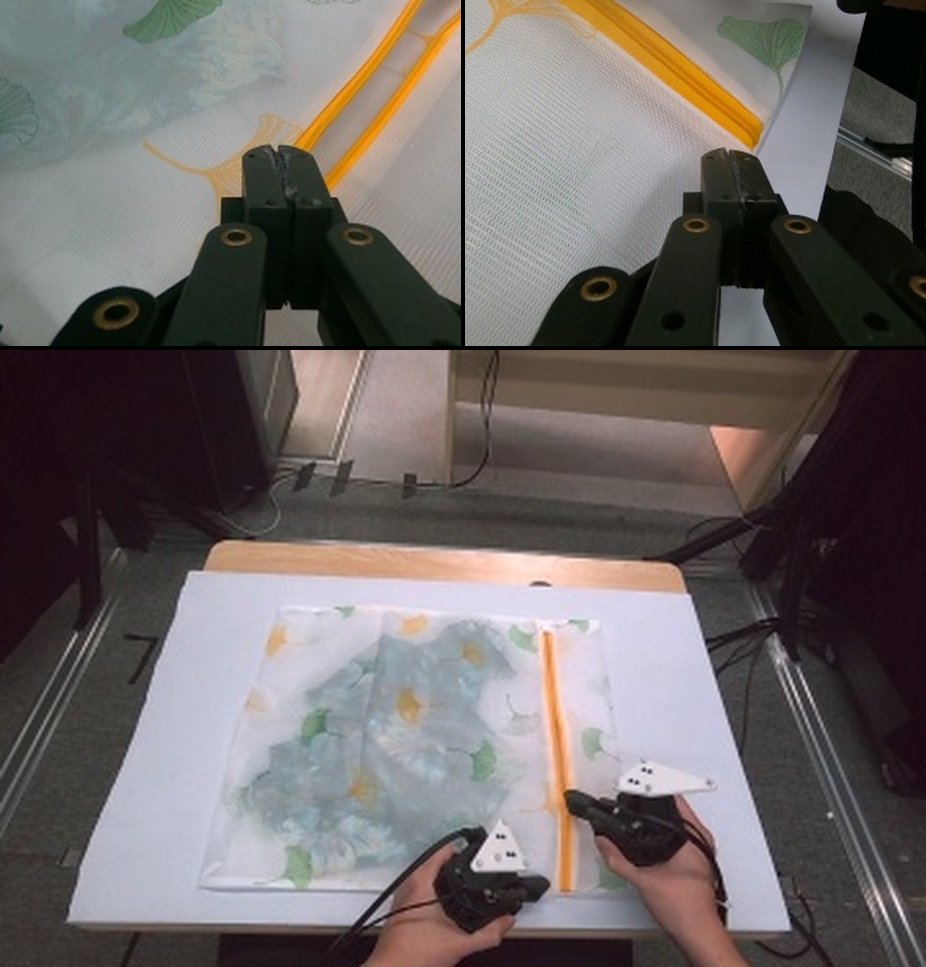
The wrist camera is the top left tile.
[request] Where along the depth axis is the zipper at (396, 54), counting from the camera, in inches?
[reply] The zipper at (396, 54) sits about 6.3 in away.
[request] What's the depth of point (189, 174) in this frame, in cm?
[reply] 15.2 cm or so.
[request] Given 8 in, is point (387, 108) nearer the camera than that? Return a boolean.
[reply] True
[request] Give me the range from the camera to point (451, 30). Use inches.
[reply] Looks like 6.4 in.
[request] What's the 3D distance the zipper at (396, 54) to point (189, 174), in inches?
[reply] 4.1 in
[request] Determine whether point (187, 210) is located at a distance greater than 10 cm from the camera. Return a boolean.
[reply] True
